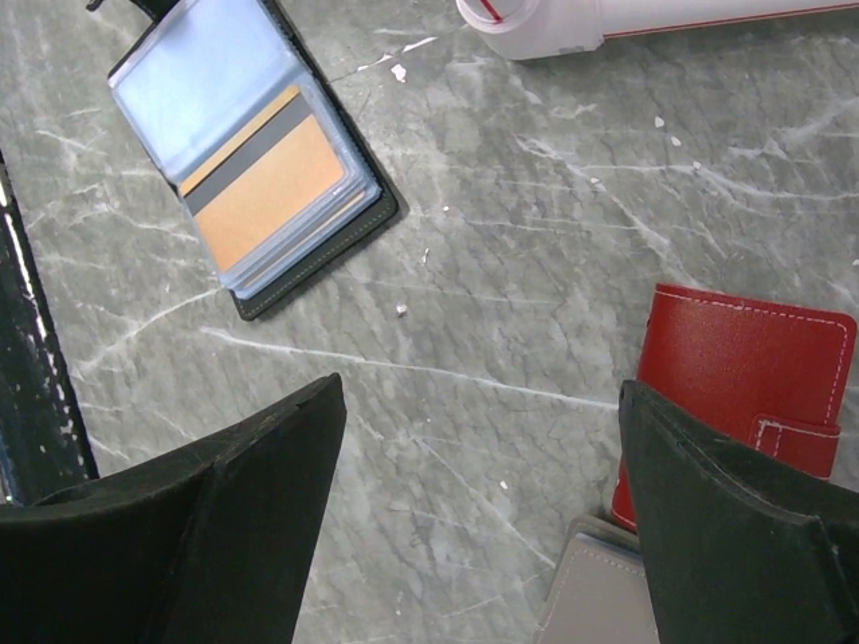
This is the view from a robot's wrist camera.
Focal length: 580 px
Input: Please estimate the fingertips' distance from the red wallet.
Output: Approximately 12.0 cm.
